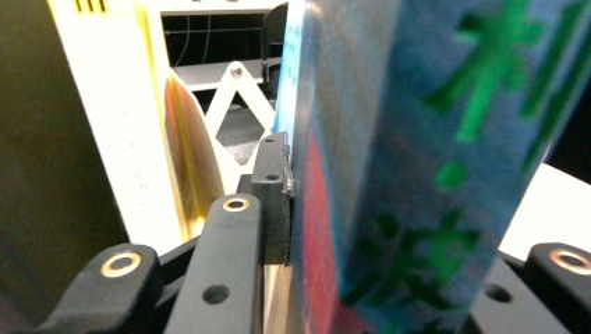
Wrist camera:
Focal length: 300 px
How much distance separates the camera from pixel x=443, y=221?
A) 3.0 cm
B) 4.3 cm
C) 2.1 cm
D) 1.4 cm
B
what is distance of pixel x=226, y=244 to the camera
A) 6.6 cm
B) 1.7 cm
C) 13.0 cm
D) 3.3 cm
A
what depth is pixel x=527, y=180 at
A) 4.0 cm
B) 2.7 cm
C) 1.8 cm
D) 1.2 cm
A
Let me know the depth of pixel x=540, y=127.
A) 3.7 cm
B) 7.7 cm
A
